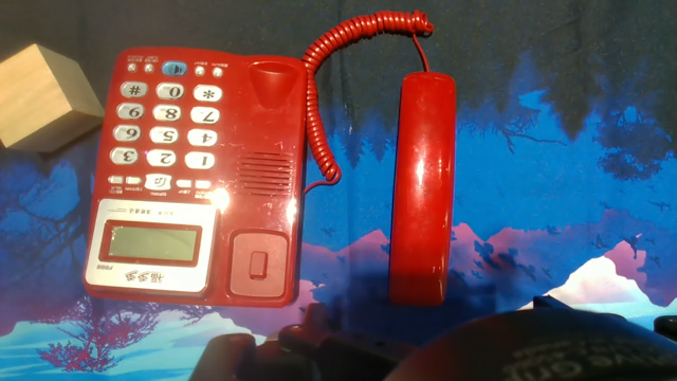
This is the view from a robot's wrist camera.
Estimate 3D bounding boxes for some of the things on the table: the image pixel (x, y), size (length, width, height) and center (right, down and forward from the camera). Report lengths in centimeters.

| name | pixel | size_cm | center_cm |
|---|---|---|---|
| red telephone handset | [421, 230] | [24.6, 12.3, 3.3] | [3.6, -2.8, 40.9] |

